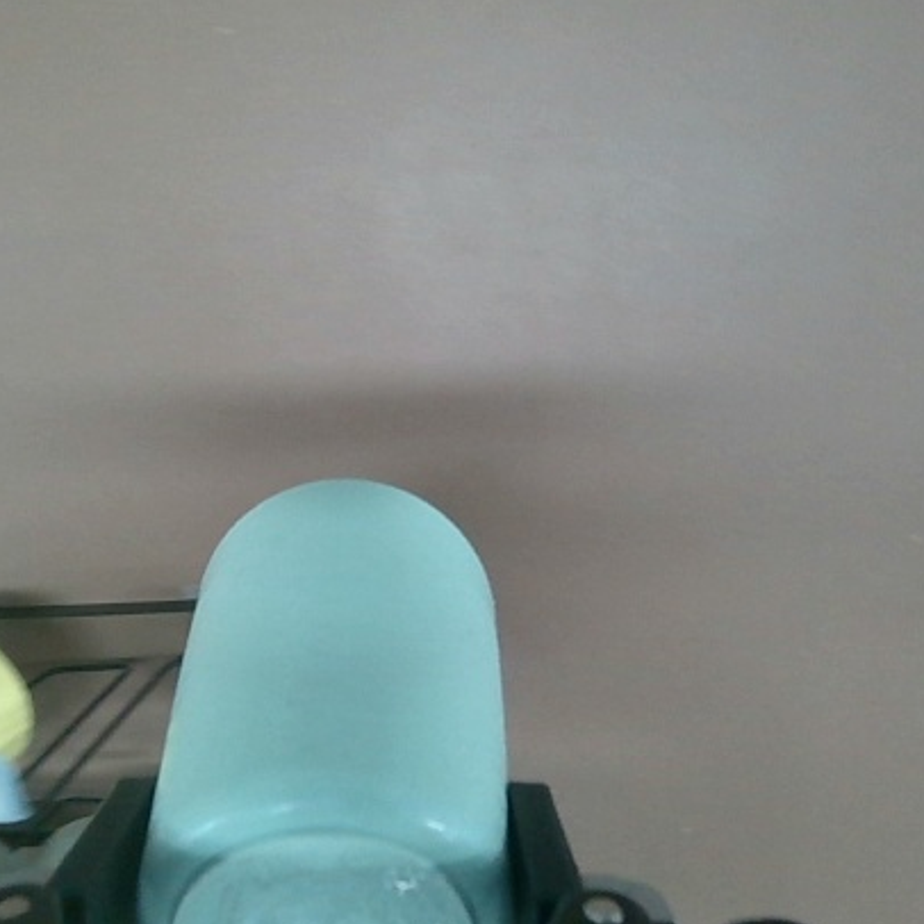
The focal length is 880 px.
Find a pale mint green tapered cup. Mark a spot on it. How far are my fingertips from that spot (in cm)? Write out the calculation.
Where the fingertips would meet: pixel (339, 824), depth ≈ 16.4 cm
Pale mint green tapered cup: pixel (324, 900), depth ≈ 12.3 cm
Ahead = object depth - fingertip depth = 12.3 - 16.4 = -4.1 cm
Right of the fingertips ≈ 0.1 cm
Down from the fingertips ≈ -0.4 cm
Straight-line distance = √(ahead² + right² + down²) = √((-4.1)² + 0.1² + (-0.4)²) = 4.1 cm
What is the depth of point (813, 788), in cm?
43.4
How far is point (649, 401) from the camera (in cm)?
39.6
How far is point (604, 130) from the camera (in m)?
0.372
